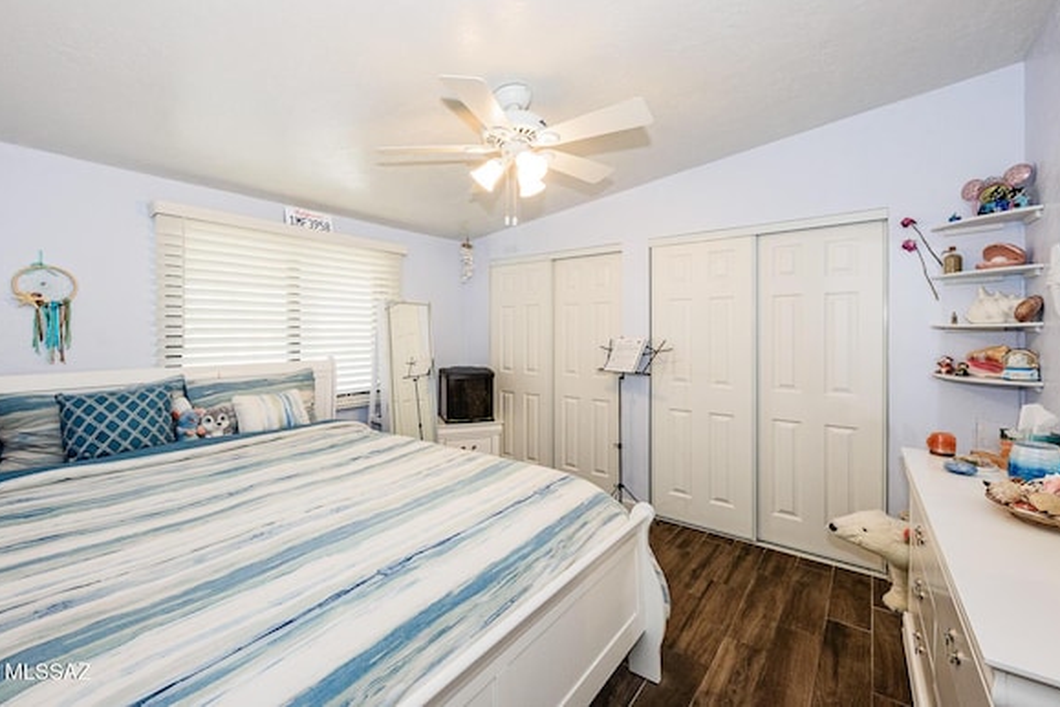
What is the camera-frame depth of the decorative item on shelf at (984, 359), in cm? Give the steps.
Opposite edges: (965, 361), (1005, 361)
Actual size parallel to the image plane ≈ 18.5 cm
Size in the image = 1005 - 965 = 40 px
Focal length ≈ 450 px
Distance = focal length * actual size / size in the image = 450 * 18.5 / 40 = 208.1 cm
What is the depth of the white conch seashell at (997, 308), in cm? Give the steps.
Opposite edges: (964, 317), (1023, 299)
Actual size parallel to the image plane ≈ 28.3 cm
Size in the image = sqrt((1023 - 964)^2 + (317 - 299)^2) = 62 px
Distance = focal length * actual size / size in the image = 450 * 28.3 / 62 = 205.4 cm
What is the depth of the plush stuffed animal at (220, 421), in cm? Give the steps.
Opposite edges: (200, 420), (235, 420)
Actual size parallel to the image plane ≈ 19.8 cm
Size in the image = 235 - 200 = 35 px
Distance = focal length * actual size / size in the image = 450 * 19.8 / 35 = 254.6 cm
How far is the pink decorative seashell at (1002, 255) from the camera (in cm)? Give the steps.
Opposite edges: (977, 265), (1027, 260)
Actual size parallel to the image plane ≈ 22.9 cm
Size in the image = sqrt((1027 - 977)^2 + (265 - 260)^2) = 50 px
Distance = focal length * actual size / size in the image = 450 * 22.9 / 50 = 206.1 cm
